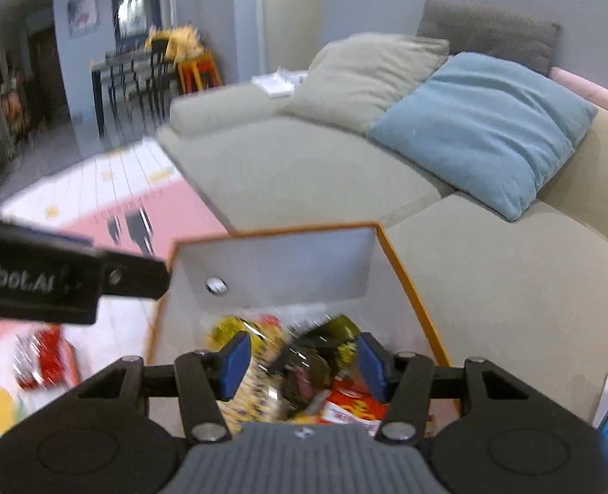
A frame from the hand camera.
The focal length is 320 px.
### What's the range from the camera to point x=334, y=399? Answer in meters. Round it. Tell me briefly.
Point x=334, y=399 has a depth from the camera of 0.24 meters.

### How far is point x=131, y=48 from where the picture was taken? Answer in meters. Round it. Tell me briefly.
The z-distance from the camera to point x=131, y=48 is 3.12 meters.

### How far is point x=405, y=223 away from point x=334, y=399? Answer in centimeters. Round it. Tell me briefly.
From point x=405, y=223 to point x=334, y=399 it is 33 centimeters.

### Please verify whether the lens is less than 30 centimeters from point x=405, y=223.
No.

